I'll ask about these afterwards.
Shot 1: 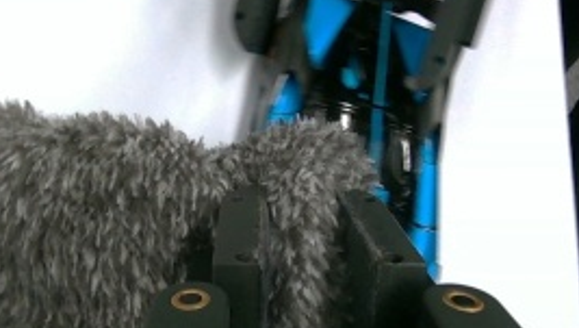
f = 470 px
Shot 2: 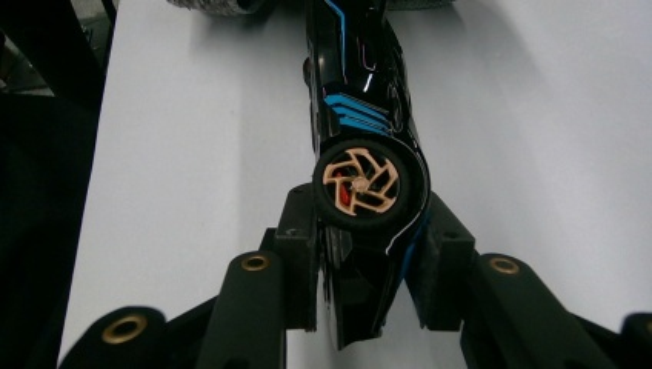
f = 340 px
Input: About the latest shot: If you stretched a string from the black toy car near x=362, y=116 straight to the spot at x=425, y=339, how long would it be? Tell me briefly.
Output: Straight line: 8.6 cm.
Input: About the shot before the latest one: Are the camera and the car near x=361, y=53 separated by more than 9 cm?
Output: yep
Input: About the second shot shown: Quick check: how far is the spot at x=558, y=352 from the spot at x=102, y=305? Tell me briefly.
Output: Around 14.5 cm, point to point.
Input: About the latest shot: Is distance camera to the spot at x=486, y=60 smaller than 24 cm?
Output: yep
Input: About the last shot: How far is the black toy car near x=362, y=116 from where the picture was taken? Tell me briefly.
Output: Roughly 7.5 cm from the viewpoint.
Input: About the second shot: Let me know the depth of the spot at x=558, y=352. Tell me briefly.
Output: Roughly 4.6 cm.
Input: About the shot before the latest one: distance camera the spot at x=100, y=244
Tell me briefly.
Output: Depth: 8.9 cm.
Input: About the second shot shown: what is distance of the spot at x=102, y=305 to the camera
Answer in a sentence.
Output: It's about 12.7 cm away.
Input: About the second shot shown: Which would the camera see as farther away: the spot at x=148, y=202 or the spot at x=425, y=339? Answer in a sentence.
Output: The spot at x=148, y=202 is deeper.
